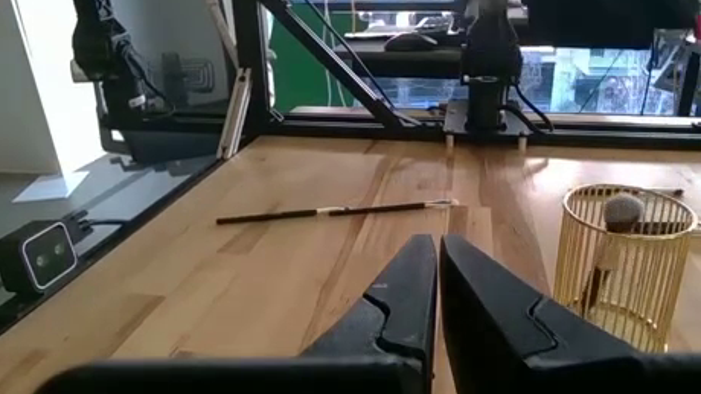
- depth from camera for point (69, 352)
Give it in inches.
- 14.7 in or so.
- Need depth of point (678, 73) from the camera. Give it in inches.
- Roughly 101.4 in from the viewpoint.
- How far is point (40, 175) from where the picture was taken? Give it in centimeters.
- Its depth is about 285.7 cm.
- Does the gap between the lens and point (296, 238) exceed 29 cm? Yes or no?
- yes
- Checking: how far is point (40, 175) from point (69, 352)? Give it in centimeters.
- Just about 290.4 cm.
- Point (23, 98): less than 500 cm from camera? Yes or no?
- yes
